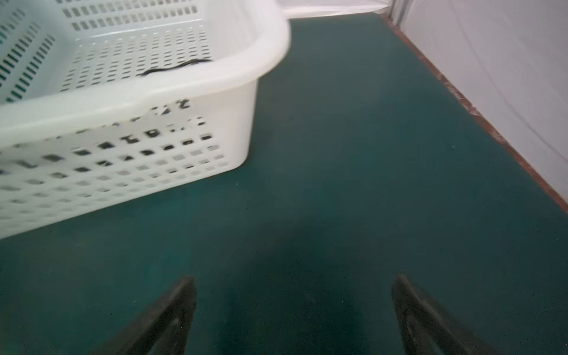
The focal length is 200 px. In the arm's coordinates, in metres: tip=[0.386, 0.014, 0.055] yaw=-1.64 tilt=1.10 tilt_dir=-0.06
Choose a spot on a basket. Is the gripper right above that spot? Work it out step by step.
Basket: at (129, 112)
Where the gripper would land: (292, 295)
Offset right in the picture ≈ -0.054 m
Offset up in the picture ≈ 0.038 m
Picture right, in the arm's axes = (cos(yaw), sin(yaw)) = (cos(-1.64), sin(-1.64)) = (-0.069, -0.998)
Picture up, in the arm's axes = (-sin(yaw), cos(yaw)) = (0.998, -0.069)
Move = offset right · picture right + offset up · picture up = -0.054 · (-0.069, -0.998) + 0.038 · (0.998, -0.069) = (0.042, 0.051) m
Goal = tip + move = (0.386, 0.014) + (0.042, 0.051) = (0.428, 0.065) m
Length of the move = √(0.042² + 0.051²) = 0.066 m
Lined up (within 0.02 m)? 0.066 ≥ 0.02, so no
